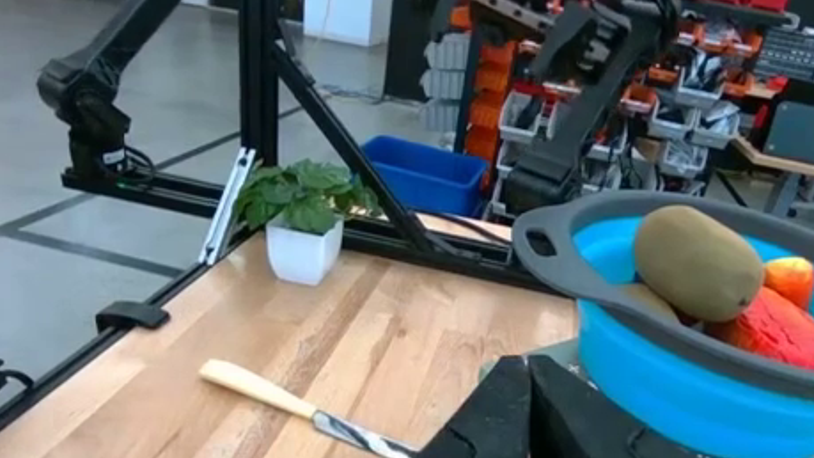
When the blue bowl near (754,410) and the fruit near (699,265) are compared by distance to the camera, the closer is the blue bowl.
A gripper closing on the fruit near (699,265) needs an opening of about 0.067 metres.
